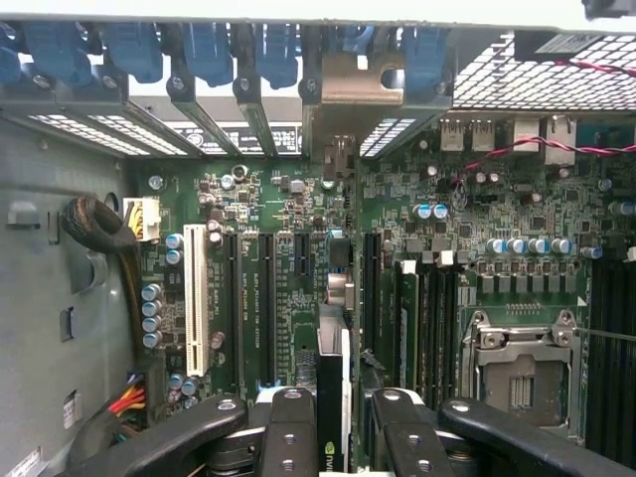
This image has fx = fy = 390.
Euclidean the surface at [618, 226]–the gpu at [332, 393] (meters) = 0.225
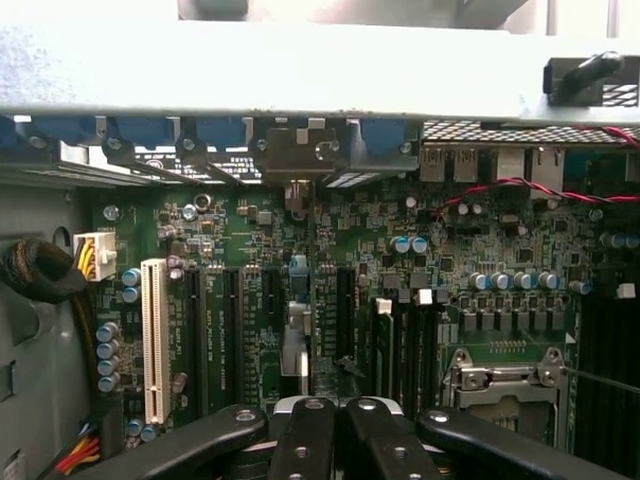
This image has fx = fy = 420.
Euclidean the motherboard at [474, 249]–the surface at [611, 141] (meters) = 0.083
